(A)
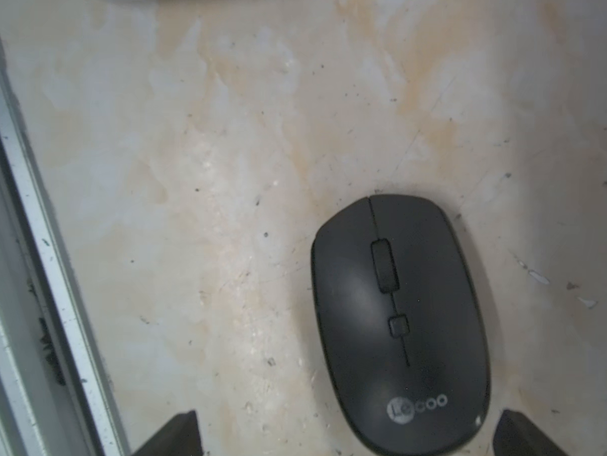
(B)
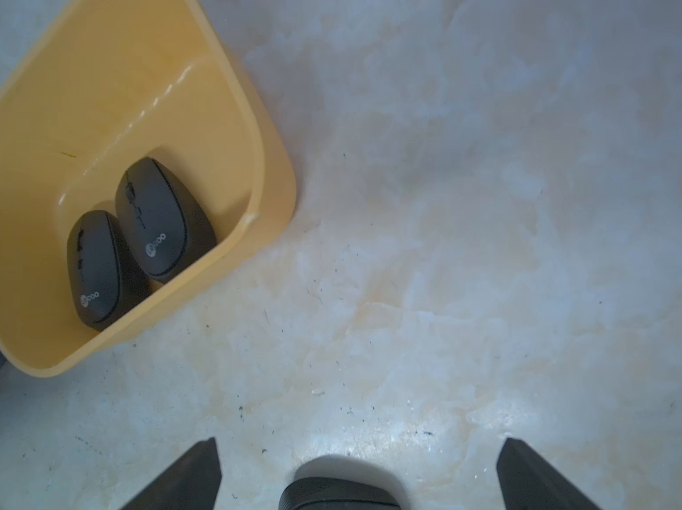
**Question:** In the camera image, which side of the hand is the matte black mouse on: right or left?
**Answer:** left

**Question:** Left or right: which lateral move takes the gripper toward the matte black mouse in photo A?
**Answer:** right

